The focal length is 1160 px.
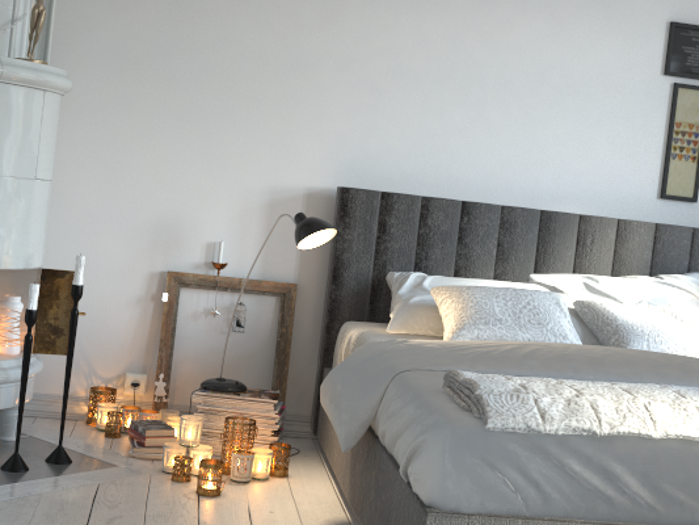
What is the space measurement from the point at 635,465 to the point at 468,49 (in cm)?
252

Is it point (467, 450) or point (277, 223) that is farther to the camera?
point (277, 223)

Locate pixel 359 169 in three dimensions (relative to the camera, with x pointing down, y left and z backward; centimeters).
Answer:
(-38, -4, -482)

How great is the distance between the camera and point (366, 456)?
354cm

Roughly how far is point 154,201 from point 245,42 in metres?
0.74

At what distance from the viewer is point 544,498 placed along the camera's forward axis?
273 centimetres

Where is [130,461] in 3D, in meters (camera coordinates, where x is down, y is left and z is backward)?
(0.70, 0.77, -4.13)

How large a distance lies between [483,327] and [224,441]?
987 mm

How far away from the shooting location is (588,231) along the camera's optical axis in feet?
15.8

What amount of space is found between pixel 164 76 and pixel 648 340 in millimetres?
2154

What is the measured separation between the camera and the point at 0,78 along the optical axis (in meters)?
3.89

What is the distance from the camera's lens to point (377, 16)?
478cm

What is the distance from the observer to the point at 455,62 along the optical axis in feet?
15.9

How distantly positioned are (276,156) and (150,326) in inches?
33.7

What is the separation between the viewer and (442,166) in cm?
487

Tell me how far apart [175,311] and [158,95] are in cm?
87

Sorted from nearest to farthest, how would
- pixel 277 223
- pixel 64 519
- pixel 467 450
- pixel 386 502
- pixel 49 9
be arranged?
pixel 467 450, pixel 386 502, pixel 64 519, pixel 49 9, pixel 277 223

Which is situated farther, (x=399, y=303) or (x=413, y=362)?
(x=399, y=303)

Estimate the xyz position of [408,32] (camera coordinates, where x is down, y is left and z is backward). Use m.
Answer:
(-0.96, -0.25, -4.81)

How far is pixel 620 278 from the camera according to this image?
472 centimetres

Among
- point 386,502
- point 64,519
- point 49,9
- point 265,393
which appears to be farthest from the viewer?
point 265,393

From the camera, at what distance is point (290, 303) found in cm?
478

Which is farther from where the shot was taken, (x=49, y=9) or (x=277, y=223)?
(x=277, y=223)
